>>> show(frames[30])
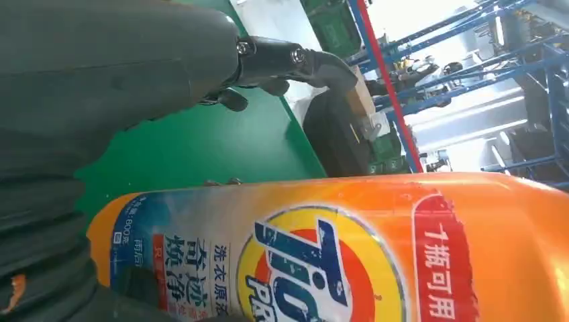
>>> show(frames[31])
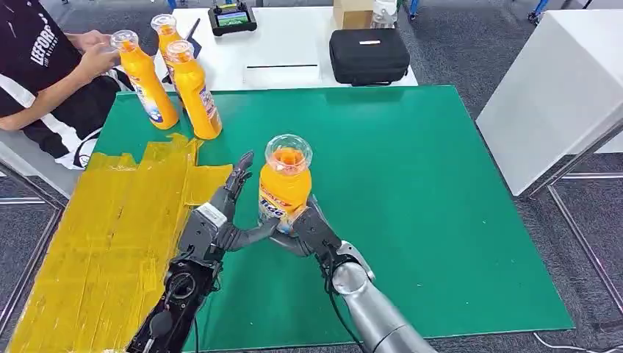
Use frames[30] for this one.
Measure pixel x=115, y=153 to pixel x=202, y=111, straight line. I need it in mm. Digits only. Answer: 172
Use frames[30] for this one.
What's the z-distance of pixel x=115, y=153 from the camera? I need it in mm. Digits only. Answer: 319
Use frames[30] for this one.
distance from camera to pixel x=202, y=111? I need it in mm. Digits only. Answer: 465
